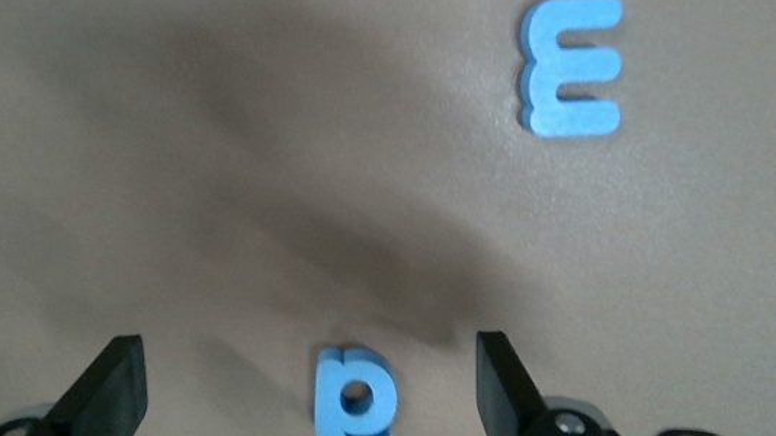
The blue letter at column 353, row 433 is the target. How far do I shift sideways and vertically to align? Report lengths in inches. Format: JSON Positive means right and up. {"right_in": 0.5, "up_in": -1.0}
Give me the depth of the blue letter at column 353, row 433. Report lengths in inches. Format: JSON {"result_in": 6.4}
